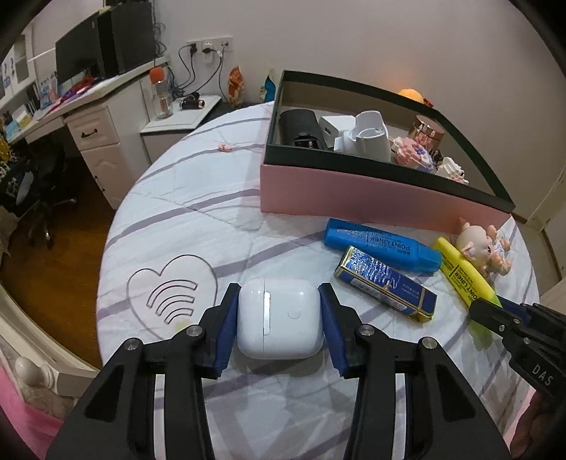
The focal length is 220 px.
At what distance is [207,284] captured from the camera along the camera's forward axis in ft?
0.423

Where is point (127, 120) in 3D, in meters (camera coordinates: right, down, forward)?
(-0.632, -0.473, 0.670)

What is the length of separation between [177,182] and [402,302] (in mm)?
203

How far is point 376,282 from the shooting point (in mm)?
126

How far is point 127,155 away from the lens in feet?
2.413

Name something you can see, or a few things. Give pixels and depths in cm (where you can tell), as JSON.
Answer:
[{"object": "dark-rimmed pink box", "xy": [353, 190], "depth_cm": 14.6}, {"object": "white holder", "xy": [368, 138], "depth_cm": 15.4}, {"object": "black cylinder", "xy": [301, 126], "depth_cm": 21.5}, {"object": "white earbud case", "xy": [279, 318], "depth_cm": 9.9}, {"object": "desk", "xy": [88, 116]}]

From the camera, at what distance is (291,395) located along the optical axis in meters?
0.094

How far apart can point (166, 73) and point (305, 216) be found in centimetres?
122.0

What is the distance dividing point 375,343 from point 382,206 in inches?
4.58

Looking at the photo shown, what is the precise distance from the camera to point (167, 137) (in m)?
0.807

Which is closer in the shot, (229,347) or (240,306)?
(229,347)

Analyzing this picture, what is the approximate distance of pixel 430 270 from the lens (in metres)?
0.143

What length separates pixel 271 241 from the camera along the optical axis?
15.2cm

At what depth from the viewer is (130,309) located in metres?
0.112

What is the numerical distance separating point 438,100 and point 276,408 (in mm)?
1451

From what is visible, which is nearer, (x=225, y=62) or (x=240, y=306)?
(x=240, y=306)

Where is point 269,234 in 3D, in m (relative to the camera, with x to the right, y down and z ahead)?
(-0.006, 0.001, 0.156)

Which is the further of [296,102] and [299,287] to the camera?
[296,102]
